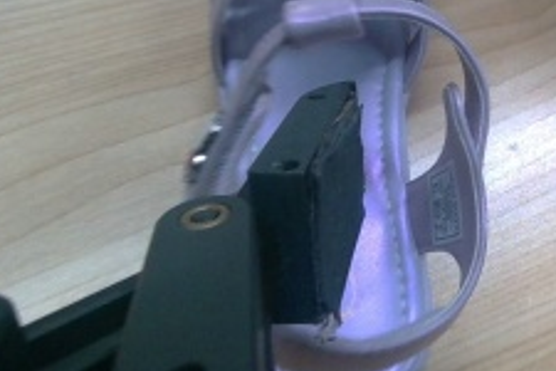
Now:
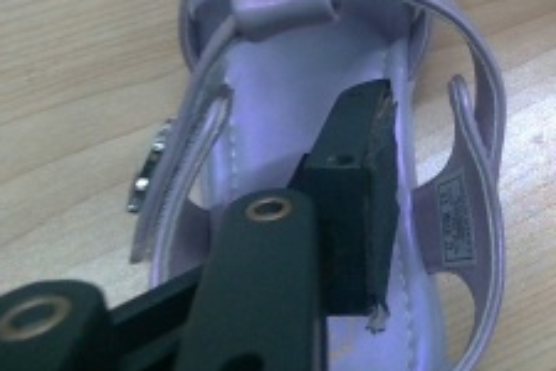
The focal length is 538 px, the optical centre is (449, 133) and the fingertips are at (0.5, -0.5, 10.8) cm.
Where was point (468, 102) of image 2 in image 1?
[460, 103]
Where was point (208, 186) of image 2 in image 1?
[232, 175]
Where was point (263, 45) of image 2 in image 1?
[300, 53]
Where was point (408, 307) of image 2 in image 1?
[402, 280]
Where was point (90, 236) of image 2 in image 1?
[123, 217]
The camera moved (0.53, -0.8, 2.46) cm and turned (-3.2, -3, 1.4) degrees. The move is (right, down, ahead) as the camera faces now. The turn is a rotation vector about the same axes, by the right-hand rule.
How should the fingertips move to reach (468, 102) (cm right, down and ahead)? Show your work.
In image 1: (460, 103)
Lens distortion: small
With the camera's turn undone = (460, 103) rotated by (3.2, 3, -1.4) degrees = (487, 72)
Parallax in y = 72 - 102 = -30 px
Pixels from centre = 72 - 133 = -61 px
Depth = (focal length * move down - pixels from centre * move ahead) / parallax = (538 * (-0.8) - (-61) * 2.46) / (-30) = (-430.4 - (-150.06)) / (-30) = -280.34 / (-30) = 9.3 cm
Right of the camera = (x - centre x) * depth / focal length = (468 - 449) * 9.3 / 538 = 0.3 cm
Down from the camera = (y - centre y) * depth / focal length = (102 - 133) * 9.3 / 538 = -0.5 cm
Offset = (right, down, depth) - fingertips = (0.3, -0.5, 9.3) - (0.5, -0.5, 10.8) = (-0.2, 0.0, -1.5) cm
Is that point where the fingertips would close? yes
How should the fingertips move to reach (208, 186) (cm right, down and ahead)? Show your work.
In image 1: (232, 175)
Lens distortion: small
With the camera's turn undone = (232, 175) rotated by (3.2, 3, -1.4) degrees = (265, 149)
Parallax in x = 265 - 208 = 57 px
Pixels from centre = 265 - 449 = -184 px
Depth = (focal length * move right - pixels from centre * move ahead) / parallax = (538 * 0.53 - (-184) * 2.46) / 57 = (285.14 - (-452.64)) / 57 = 737.78 / 57 = 12.9 cm
Right of the camera = (x - centre x) * depth / focal length = (208 - 449) * 12.9 / 538 = -5.8 cm
Down from the camera = (y - centre y) * depth / focal length = (186 - 133) * 12.9 / 538 = 1.3 cm
Offset = (right, down, depth) - fingertips = (-5.8, 1.3, 12.9) - (0.5, -0.5, 10.8) = (-6.3, 1.8, 2.1) cm
Is that point where the fingertips would close? no
